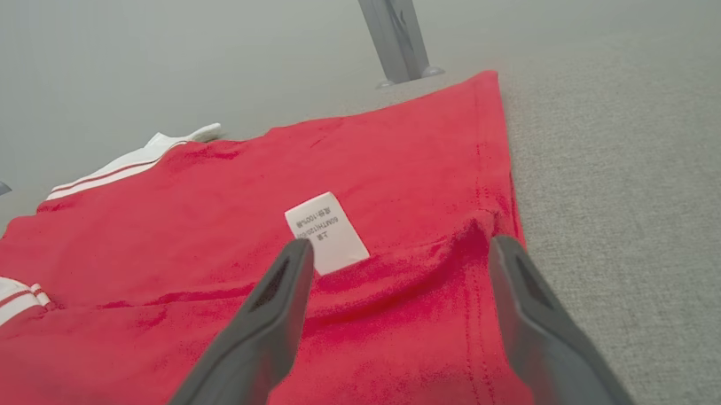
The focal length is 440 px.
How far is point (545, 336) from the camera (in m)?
0.076
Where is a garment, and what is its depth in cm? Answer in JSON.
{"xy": [94, 299], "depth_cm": 24.1}
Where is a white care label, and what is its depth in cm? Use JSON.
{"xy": [318, 220], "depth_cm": 17.6}
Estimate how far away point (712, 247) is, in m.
0.162
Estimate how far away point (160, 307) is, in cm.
21.1
